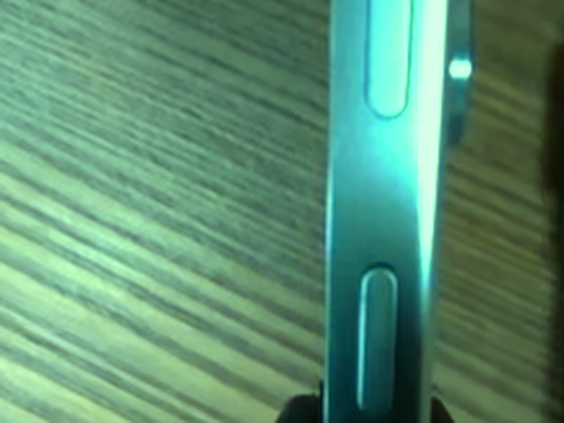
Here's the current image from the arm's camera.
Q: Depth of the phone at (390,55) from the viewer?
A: about 2.4 inches
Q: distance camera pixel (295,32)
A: about 4.9 inches
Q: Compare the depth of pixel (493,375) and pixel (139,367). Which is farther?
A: pixel (139,367)
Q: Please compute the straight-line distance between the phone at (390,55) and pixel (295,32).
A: about 2.6 inches
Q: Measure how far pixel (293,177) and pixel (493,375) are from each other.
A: about 1.8 inches
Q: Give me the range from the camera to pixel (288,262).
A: about 5.5 inches
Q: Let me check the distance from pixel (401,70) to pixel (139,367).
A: about 4.3 inches
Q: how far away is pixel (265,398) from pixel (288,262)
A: about 1.1 inches
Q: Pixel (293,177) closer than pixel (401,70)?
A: no
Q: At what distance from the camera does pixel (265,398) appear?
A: about 5.9 inches
